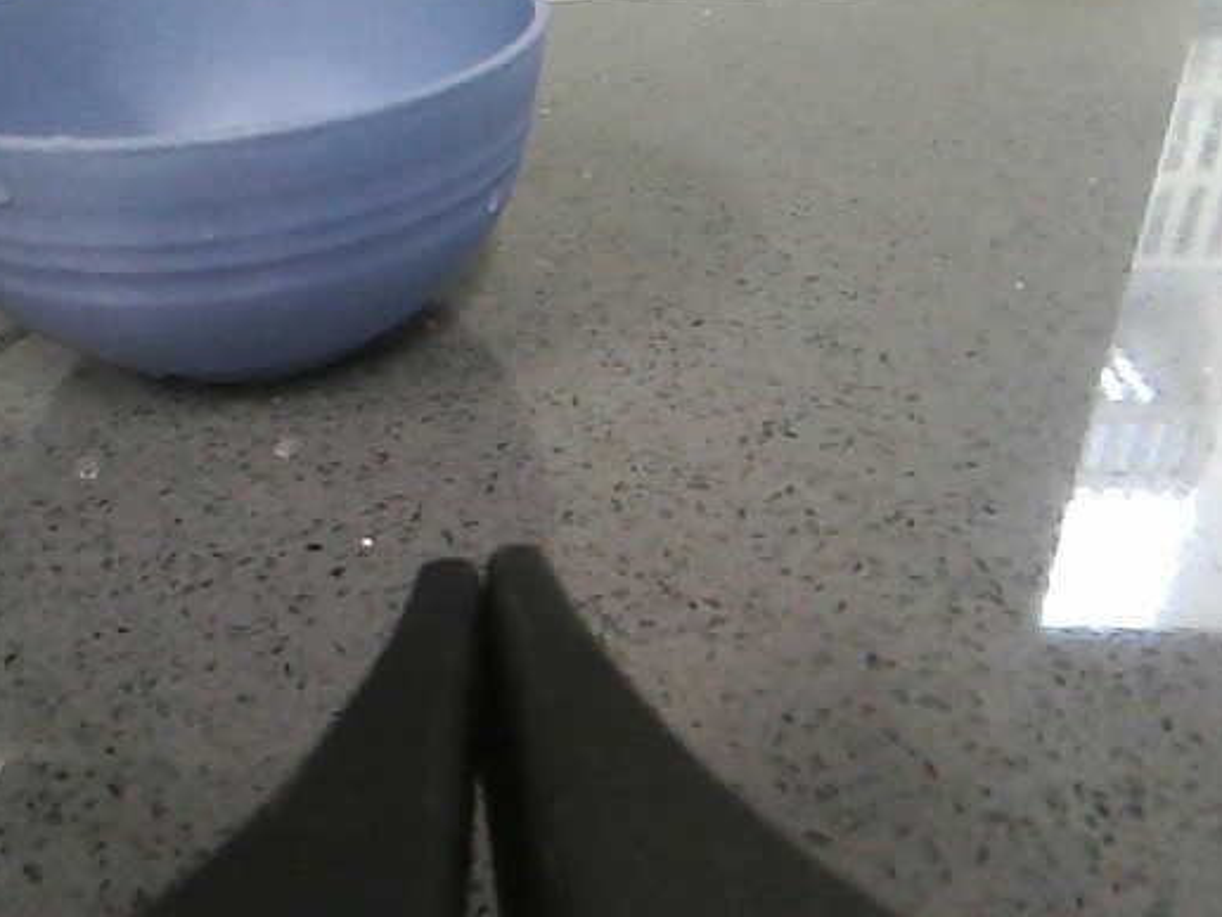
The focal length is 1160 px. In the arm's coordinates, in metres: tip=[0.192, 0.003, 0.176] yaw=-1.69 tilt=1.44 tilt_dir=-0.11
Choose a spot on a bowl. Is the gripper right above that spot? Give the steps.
Bowl: pixel (202, 164)
Spot straight below the gripper: below the image
Offset right in the image ≈ -0.046 m
Offset up in the image ≈ 0.097 m
Image right, in the arm's axes = (cos(yaw), sin(yaw)) = (cos(-1.69), sin(-1.69)) = (-0.119, -0.993)
Image up, in the arm's axes = (-sin(yaw), cos(yaw)) = (0.993, -0.119)
Move = offset right × image right + offset up × image up = -0.046 × (-0.119, -0.993) + 0.097 × (0.993, -0.119) = (0.102, 0.034) m
New position = tip + move = (0.192, 0.003) + (0.102, 0.034) = (0.294, 0.037) m
Length of the move = √(0.102² + 0.034²) = 0.108 m
Lined up (within 0.02 m)? 0.108 ≥ 0.02, so no
